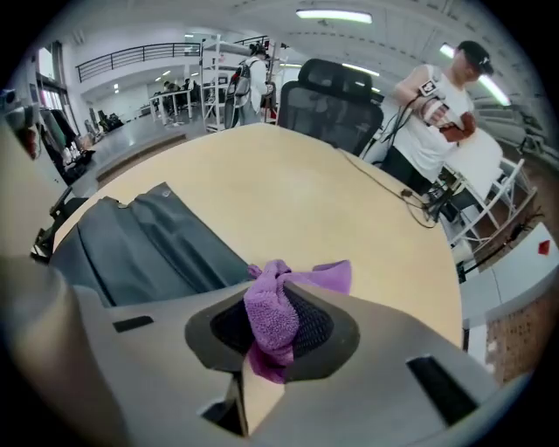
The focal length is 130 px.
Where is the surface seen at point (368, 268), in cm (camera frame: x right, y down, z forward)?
(13.9, 7.4, 17.2)

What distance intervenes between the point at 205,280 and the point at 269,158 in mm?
325

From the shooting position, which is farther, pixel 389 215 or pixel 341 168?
pixel 341 168

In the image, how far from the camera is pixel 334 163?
36.8 centimetres

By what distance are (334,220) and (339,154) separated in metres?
0.34

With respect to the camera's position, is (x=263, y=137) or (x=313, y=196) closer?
(x=313, y=196)

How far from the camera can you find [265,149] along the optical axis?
1.246 ft

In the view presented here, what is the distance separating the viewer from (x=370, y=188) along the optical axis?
0.31 meters

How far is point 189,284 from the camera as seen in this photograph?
0.426 ft

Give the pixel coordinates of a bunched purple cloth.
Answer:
(272, 315)

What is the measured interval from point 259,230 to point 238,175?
6.17 inches

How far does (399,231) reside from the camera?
225mm

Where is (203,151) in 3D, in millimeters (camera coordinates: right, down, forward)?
(-228, -214, 351)

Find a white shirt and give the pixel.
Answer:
(424, 142)

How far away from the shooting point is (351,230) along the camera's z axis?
21.5cm

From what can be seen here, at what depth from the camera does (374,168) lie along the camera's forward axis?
1.319 feet

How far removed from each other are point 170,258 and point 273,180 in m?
0.24

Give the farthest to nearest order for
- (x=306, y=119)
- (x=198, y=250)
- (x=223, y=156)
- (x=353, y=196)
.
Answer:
(x=306, y=119) > (x=223, y=156) > (x=353, y=196) > (x=198, y=250)

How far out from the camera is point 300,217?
0.727 ft

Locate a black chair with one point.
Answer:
[332,100]
